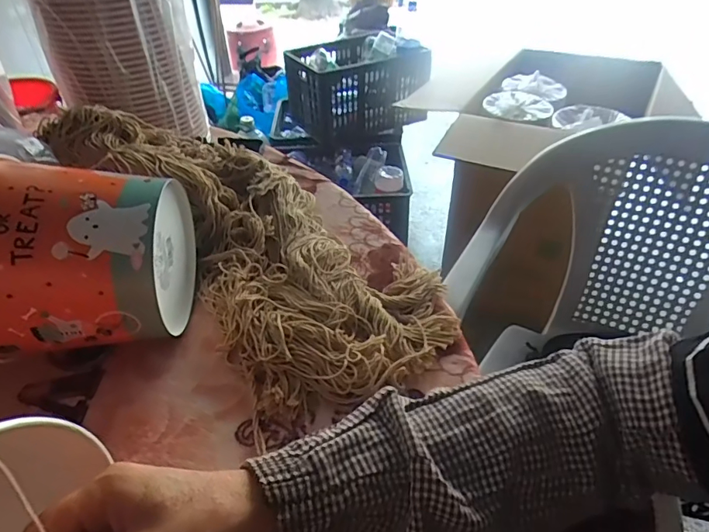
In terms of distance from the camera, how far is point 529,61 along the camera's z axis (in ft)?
4.206

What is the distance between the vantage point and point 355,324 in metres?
0.416

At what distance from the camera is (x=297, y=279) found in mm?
449

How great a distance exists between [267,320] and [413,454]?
182mm

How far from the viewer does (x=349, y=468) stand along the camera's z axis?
0.890ft

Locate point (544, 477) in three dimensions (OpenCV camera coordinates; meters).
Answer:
(0.114, 0.127, 0.292)

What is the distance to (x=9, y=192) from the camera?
1.107 ft

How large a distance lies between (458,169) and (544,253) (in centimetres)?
39.3

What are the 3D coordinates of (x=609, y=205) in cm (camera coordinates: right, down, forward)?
(42.8, -10.2, 81.4)

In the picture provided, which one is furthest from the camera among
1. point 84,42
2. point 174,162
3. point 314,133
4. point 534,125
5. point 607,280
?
point 314,133

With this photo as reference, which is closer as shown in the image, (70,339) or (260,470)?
(260,470)

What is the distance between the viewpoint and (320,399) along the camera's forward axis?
0.373 m

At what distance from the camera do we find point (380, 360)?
0.382 meters

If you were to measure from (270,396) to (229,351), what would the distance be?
0.064m

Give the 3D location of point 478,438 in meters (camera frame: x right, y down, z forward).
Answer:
(0.074, 0.104, 0.291)

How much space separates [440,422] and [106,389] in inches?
10.69

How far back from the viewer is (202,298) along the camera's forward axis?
1.485ft

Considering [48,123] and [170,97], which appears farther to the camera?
[170,97]

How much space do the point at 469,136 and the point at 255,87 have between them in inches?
50.72

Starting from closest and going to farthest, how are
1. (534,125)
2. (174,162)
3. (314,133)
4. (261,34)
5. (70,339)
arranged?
(70,339)
(174,162)
(534,125)
(314,133)
(261,34)

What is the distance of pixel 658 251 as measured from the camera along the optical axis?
81.5cm

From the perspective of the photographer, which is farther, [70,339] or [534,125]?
[534,125]

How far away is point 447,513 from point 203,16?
102.67 inches
